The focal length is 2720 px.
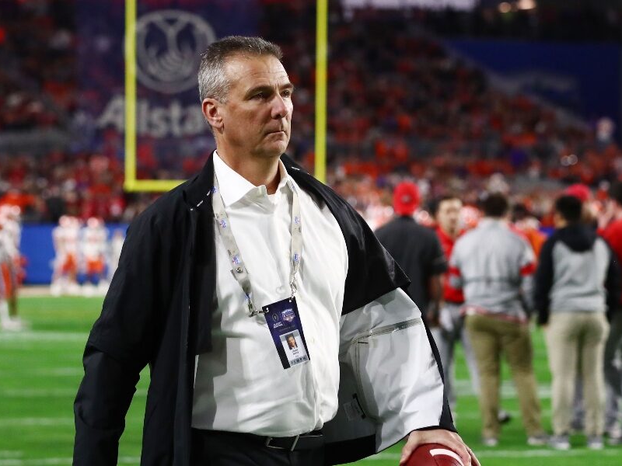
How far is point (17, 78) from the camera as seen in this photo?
3103 inches

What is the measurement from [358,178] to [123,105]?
1291 inches

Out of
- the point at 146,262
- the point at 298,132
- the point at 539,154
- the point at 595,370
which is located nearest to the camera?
the point at 146,262

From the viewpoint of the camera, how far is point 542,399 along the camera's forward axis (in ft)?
82.3

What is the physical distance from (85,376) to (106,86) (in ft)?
110

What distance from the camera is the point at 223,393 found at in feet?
21.9

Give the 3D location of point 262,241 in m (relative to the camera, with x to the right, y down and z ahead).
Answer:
(-0.12, 0.02, 6.76)

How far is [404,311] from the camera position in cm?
714

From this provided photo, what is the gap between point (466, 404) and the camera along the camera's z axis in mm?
24235

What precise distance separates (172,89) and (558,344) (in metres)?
17.9

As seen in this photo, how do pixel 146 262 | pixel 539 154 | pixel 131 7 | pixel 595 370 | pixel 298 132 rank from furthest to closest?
pixel 539 154
pixel 298 132
pixel 131 7
pixel 595 370
pixel 146 262

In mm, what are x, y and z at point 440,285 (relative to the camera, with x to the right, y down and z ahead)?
(981, 398, 20625)

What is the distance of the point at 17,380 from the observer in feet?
91.2

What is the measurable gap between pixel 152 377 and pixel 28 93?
234 feet

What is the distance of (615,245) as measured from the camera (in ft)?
65.8

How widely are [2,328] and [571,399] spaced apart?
22.7m

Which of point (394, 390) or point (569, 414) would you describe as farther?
point (569, 414)

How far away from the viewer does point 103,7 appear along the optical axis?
4225cm

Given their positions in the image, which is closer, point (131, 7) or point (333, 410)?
point (333, 410)

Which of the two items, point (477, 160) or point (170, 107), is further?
point (477, 160)

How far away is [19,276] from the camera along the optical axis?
196ft

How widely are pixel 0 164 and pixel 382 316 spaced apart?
6490 centimetres

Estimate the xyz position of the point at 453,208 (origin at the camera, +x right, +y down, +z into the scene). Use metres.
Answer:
(1.22, -0.21, 23.19)
